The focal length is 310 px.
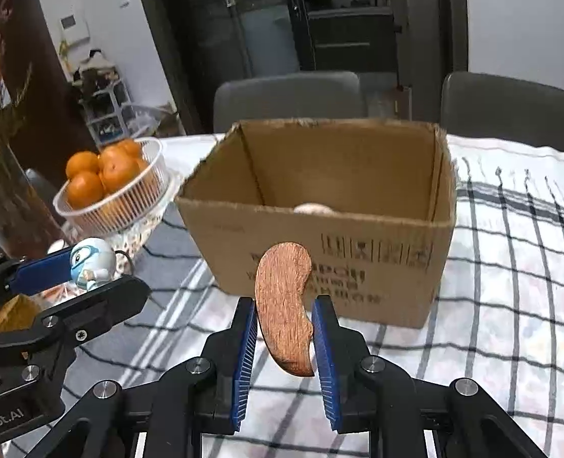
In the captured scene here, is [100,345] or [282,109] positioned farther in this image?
[282,109]

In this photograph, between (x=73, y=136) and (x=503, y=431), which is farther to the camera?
(x=73, y=136)

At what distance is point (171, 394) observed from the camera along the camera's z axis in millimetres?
64

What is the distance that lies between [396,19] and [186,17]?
43.17 inches

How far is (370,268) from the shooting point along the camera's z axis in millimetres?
234

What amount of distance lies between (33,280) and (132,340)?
239mm

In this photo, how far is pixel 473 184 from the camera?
0.420 meters

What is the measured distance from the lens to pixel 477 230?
354 millimetres

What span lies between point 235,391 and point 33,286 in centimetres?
13.6

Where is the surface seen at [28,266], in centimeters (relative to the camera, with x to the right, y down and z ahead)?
(-13.5, 2.0, 12.5)

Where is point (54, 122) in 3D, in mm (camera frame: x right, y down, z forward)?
(-1330, -617, 1385)

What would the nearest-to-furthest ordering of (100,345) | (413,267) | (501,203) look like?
(413,267) < (100,345) < (501,203)

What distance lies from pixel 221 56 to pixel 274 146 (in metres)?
1.444

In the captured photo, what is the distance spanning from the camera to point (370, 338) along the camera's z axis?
0.287 metres

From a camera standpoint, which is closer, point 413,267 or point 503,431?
point 503,431

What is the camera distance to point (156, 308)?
14.37 inches

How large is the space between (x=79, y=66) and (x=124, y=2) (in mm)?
486

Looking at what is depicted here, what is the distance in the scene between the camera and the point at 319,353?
9.2cm

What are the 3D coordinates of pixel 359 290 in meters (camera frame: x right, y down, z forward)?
(0.067, 0.053, 0.260)

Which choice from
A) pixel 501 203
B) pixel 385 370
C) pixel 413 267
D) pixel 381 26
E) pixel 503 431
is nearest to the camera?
pixel 503 431

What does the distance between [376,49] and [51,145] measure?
116.00 inches

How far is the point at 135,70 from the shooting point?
1544 millimetres

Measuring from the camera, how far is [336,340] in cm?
8.9
